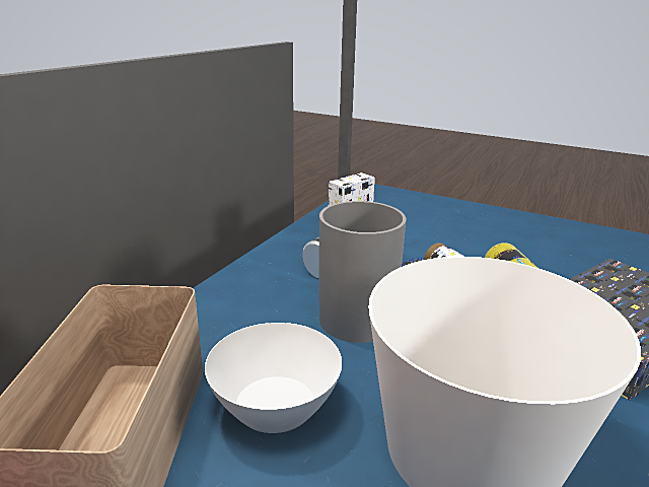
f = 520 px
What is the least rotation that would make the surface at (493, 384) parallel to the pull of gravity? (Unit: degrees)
10
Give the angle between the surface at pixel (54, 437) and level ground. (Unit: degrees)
90
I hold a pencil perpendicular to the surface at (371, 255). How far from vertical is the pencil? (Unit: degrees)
90
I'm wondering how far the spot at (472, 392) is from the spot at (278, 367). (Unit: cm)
33.9
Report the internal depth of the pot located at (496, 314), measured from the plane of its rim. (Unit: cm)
17.8
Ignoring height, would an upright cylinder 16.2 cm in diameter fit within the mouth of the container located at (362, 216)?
no
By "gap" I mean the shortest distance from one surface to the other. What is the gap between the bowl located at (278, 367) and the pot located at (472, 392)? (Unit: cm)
5.0
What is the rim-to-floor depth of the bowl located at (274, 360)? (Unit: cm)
6.5
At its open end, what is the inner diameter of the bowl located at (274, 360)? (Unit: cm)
16.1
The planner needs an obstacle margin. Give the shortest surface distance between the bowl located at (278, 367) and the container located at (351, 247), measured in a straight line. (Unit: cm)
7.9
